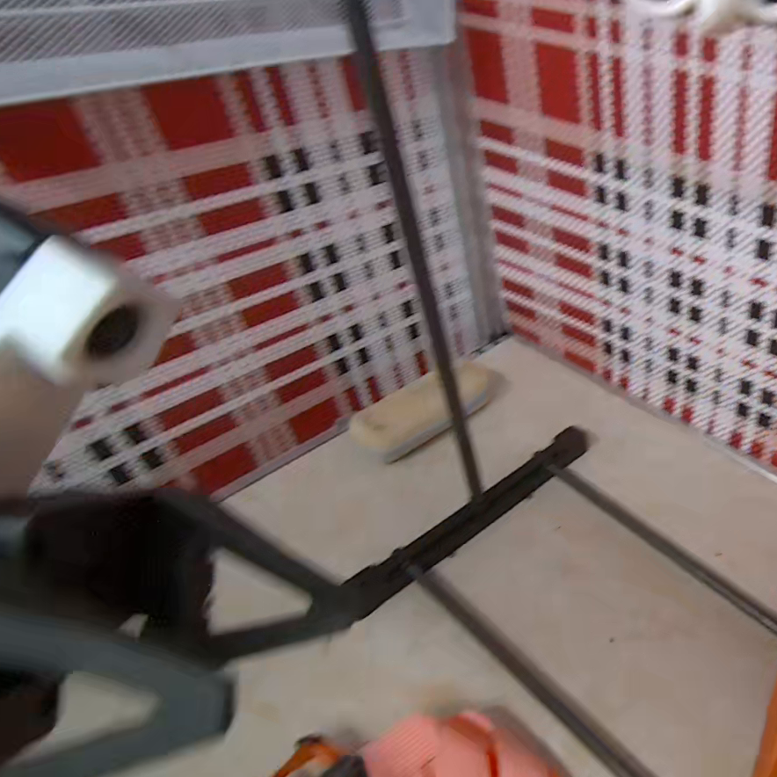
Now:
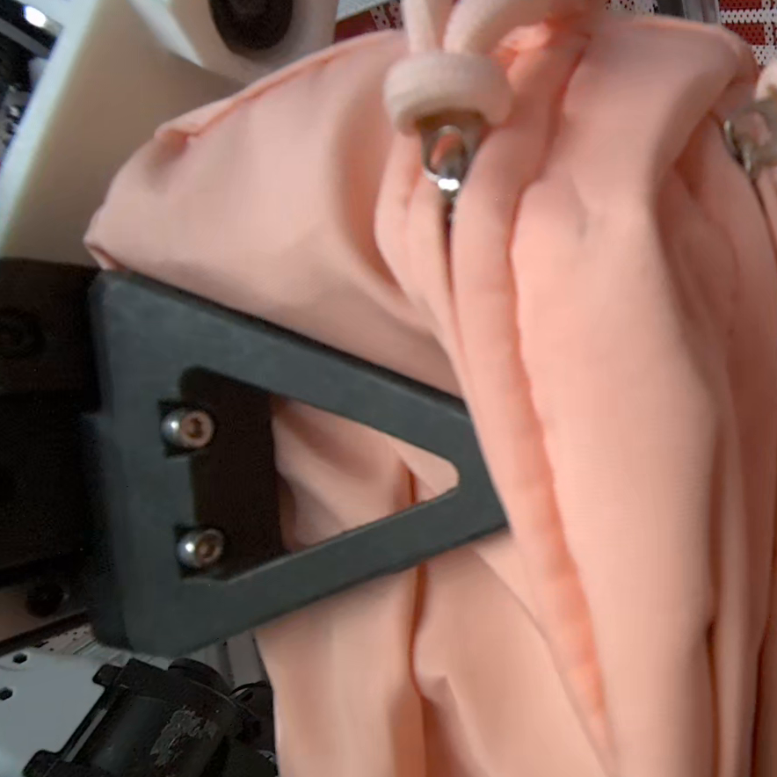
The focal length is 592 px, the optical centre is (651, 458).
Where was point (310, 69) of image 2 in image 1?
moved
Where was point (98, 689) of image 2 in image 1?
out of view
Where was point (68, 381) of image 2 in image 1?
moved
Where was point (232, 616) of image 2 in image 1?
moved
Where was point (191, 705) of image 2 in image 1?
out of view
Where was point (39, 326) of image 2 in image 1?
moved
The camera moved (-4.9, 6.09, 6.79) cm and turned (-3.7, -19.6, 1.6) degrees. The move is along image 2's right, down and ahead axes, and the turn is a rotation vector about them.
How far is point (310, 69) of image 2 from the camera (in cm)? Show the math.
Match in image 1: it moved, so can't triangulate
Depth ≈ 9.2 cm
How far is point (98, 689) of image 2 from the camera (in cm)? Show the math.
Match in image 1: out of view, so can't triangulate
Depth ≈ 33.7 cm
